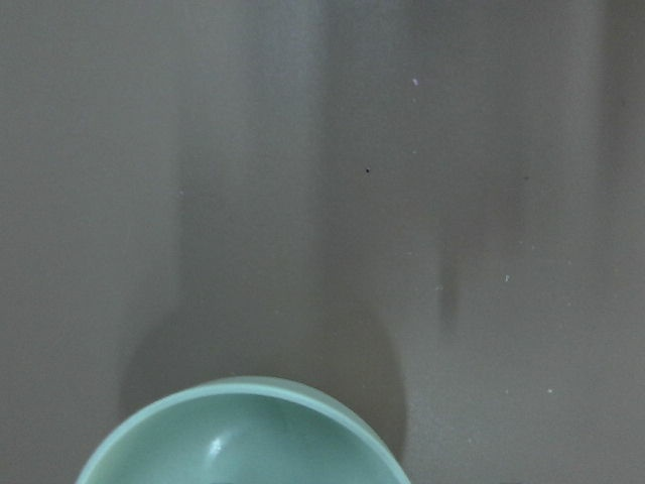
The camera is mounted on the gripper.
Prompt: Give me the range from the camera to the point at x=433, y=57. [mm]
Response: 202 millimetres

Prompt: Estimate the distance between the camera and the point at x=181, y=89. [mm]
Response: 209 millimetres

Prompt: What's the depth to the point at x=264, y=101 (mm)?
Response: 208 millimetres

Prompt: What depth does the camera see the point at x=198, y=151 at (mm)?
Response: 211 millimetres

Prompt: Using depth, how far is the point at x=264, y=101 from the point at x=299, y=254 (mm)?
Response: 70 millimetres

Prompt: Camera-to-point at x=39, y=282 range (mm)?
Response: 219 millimetres

